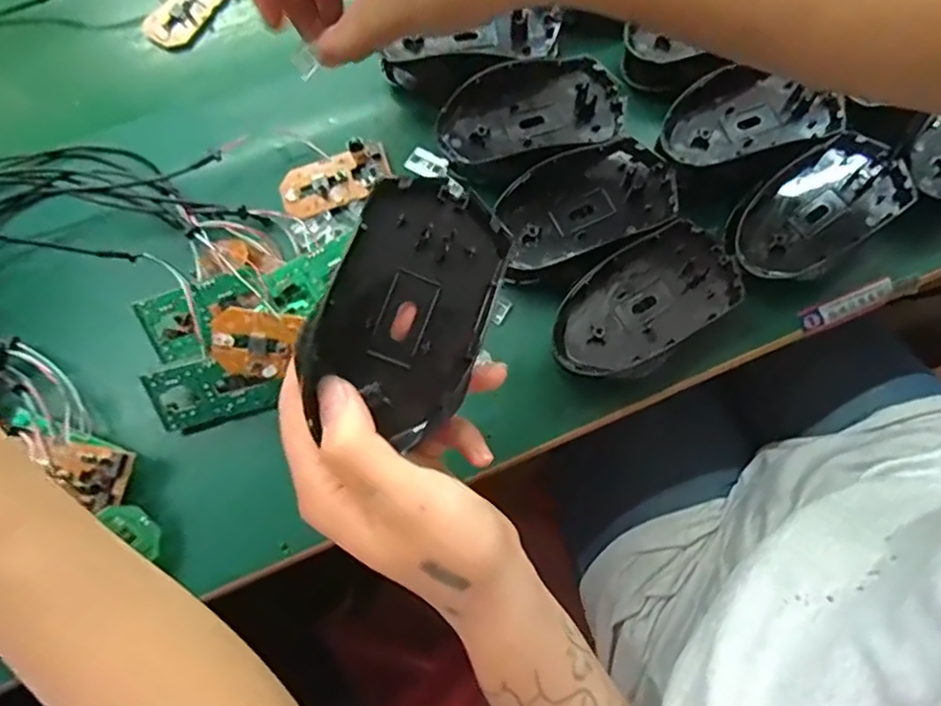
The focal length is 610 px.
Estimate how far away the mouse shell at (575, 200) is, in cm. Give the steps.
Opposite edges: (506, 274), (678, 198)
Real size ~ 11.0 cm
Apparent size = sqrt((678 - 506)**2 + (274 - 198)**2) = 188 px
Depth = focal length * real size / apparent size = 610 * 11.0 / 188 = 35.7 cm
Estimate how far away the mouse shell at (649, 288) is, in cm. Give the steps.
Opposite edges: (562, 367), (721, 243)
Real size ~ 11.2 cm
Apparent size = sqrt((721 - 562)**2 + (367 - 243)**2) = 202 px
Depth = focal length * real size / apparent size = 610 * 11.2 / 202 = 33.8 cm
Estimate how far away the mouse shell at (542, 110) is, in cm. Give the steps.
Opposite edges: (435, 125), (621, 90)
Real size ~ 11.5 cm
Apparent size = sqrt((621 - 435)**2 + (125 - 90)**2) = 189 px
Depth = focal length * real size / apparent size = 610 * 11.5 / 189 = 37.1 cm
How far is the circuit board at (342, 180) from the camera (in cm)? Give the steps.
Opposite edges: (282, 204), (388, 155)
Real size ~ 7.2 cm
Apparent size = sqrt((388 - 282)**2 + (204 - 155)**2) = 117 px
Depth = focal length * real size / apparent size = 610 * 7.2 / 117 = 37.5 cm
